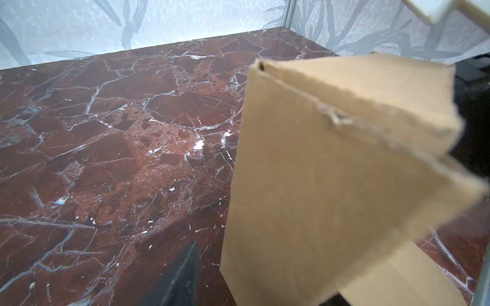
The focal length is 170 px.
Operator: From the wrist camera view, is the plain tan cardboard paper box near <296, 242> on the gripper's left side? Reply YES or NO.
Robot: NO.
